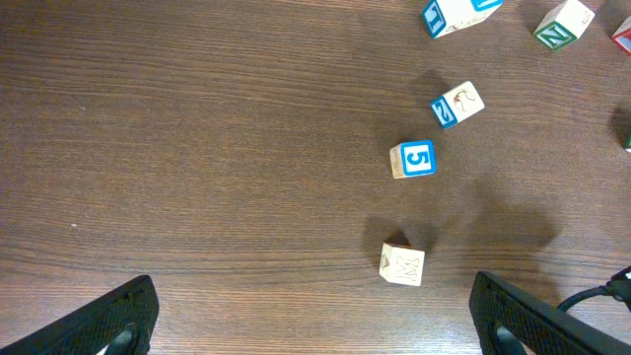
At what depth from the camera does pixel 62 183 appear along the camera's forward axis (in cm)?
29.1

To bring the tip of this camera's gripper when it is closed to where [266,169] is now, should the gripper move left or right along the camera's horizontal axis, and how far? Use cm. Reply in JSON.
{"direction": "left", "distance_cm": 4.7}

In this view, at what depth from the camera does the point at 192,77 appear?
30.7 cm

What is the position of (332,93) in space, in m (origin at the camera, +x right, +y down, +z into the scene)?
(0.016, -0.084, 0.316)

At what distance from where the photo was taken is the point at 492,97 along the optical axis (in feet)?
1.080

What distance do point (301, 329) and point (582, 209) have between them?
0.311 meters

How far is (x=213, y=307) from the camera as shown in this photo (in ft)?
0.964

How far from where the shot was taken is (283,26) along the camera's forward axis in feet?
1.041

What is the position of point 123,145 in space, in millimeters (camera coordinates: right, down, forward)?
(-181, -31, 298)

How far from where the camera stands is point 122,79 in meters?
0.302

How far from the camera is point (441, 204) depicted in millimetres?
317

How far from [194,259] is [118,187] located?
0.097 metres

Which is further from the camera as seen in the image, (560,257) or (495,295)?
(560,257)

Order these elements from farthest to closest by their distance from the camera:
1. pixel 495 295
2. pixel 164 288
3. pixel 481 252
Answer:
1. pixel 481 252
2. pixel 164 288
3. pixel 495 295

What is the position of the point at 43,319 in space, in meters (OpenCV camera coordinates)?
(-0.243, 0.125, 0.282)

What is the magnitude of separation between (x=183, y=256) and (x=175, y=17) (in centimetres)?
23.1

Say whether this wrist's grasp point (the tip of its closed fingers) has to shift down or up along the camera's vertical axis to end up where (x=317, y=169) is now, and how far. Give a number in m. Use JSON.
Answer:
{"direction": "up", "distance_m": 0.043}

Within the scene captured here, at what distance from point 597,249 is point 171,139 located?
44.2 centimetres

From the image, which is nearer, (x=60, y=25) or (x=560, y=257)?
(x=60, y=25)

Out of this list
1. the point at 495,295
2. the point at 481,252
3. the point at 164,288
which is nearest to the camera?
the point at 495,295

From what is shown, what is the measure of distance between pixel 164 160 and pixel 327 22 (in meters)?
0.210

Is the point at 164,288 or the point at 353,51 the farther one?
the point at 353,51

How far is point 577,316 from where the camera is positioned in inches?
12.58

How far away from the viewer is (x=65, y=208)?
290mm

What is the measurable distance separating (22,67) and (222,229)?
0.240m

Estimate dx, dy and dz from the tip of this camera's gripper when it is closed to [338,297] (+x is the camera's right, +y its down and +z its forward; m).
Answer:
(0.022, 0.079, 0.208)

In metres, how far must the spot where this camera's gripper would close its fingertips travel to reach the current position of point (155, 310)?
0.048
